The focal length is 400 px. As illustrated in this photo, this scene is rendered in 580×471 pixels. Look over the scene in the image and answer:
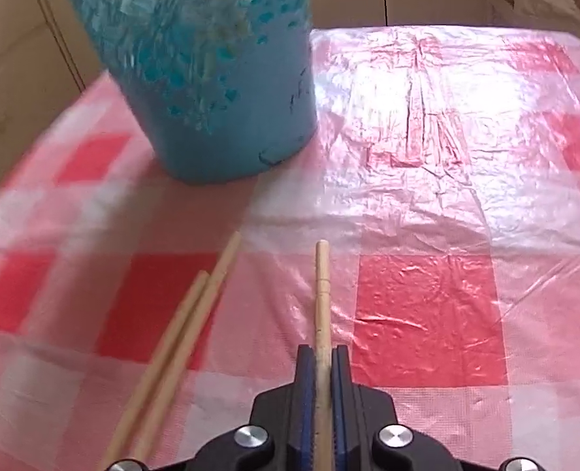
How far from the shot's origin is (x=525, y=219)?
0.517 ft

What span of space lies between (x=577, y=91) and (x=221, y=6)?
0.240m

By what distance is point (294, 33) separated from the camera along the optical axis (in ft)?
0.570

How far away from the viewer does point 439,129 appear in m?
0.211

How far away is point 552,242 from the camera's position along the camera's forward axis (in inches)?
5.77

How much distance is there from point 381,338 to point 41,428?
0.149 meters

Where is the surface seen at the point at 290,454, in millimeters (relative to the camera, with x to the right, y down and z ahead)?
(-1, 45, 74)

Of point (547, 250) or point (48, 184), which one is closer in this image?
point (547, 250)

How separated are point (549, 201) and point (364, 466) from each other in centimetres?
15.4

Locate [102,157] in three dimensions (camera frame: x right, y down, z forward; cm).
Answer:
(-13.4, -5.6, 26.2)

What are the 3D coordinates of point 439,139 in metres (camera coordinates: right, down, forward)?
(0.081, -0.053, 0.205)

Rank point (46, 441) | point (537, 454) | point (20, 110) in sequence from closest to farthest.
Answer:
1. point (537, 454)
2. point (46, 441)
3. point (20, 110)

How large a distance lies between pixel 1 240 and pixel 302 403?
25.0 centimetres

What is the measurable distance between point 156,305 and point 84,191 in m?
0.121

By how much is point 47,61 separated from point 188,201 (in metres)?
1.390

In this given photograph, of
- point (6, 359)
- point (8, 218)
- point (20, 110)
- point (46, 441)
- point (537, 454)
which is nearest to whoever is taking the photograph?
point (537, 454)

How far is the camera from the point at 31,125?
115.1 centimetres

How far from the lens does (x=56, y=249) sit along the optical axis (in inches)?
8.20

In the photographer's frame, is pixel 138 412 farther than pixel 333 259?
No

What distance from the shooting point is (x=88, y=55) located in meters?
1.216

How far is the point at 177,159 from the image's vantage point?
0.209 m

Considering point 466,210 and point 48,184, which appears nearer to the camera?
point 466,210

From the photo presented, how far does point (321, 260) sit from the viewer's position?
0.162 meters
